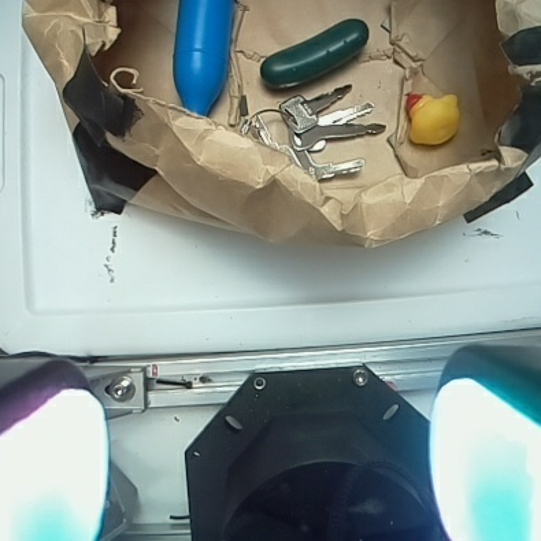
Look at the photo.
Viewing this image upside down (turned, not mirrored), which side of the yellow duck is the blue pin on, right or left?
right

If the yellow duck had been mistakenly moved to exactly where the blue pin is, which way would it need to go back in the image, left or right?
right

If y increases upward from the bottom of the image, is the y of the yellow duck minus the y of the white lid negative or positive?
positive

